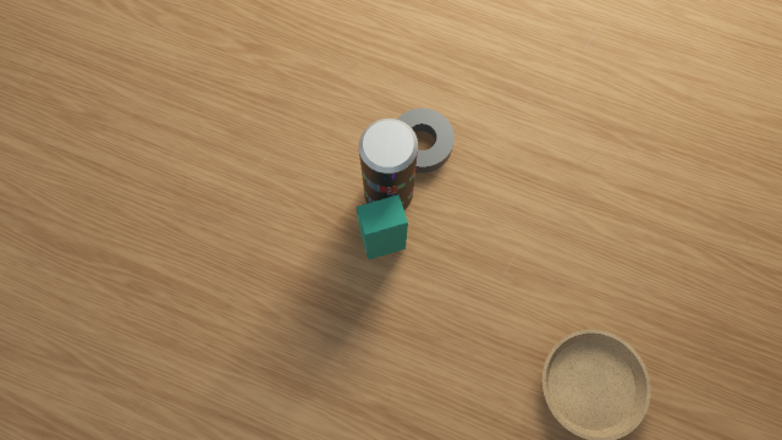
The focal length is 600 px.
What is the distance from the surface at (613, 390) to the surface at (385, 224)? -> About 28 cm.
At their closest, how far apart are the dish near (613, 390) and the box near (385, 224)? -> About 18 cm.
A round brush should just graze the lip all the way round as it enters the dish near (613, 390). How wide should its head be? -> About 10 cm.
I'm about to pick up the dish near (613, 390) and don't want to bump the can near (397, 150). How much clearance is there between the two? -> About 21 cm.
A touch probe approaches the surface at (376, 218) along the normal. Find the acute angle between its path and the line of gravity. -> About 0°.
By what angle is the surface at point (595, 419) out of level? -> About 0°.
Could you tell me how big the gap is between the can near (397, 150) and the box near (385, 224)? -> About 1 cm.
